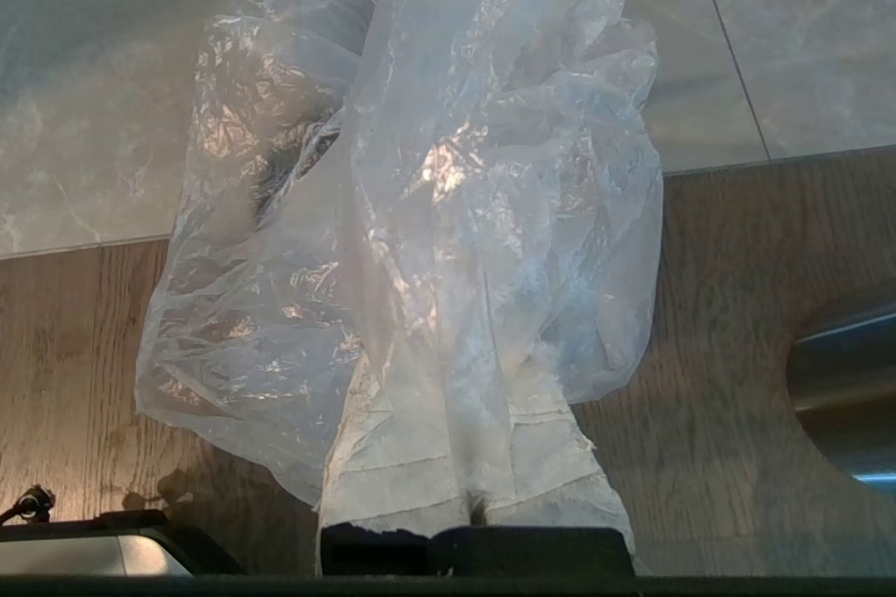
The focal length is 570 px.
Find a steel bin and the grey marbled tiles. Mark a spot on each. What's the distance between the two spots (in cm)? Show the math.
Steel bin: at (873, 385), depth ≈ 57.4 cm
Grey marbled tiles: at (23, 122), depth ≈ 86.1 cm
Gap across the image ≈ 111.6 cm
Depth gap = 86.1 − 57.4 = 28.7 cm
Distance = √(gap across the image² + depth gap²) = √(111.6² + 28.7²) = 115.2 cm
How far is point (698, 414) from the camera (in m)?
0.667
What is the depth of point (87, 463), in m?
0.702
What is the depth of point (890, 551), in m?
0.618
